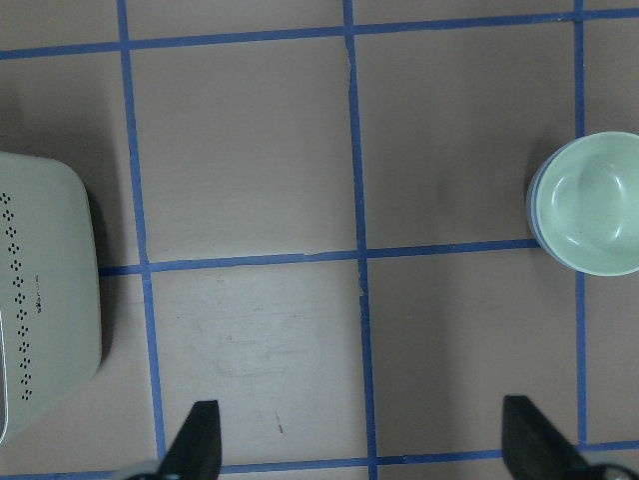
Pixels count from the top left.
Along the camera's viewing axis, the point at x=190, y=228 is 51 cm out.
The direct distance between the point at x=67, y=68 and the point at x=425, y=244 works out to 43 cm.
From where the picture was taken, the point at x=67, y=68 is about 49 cm away.
The point at x=394, y=356 appears at a camera distance of 52 cm.
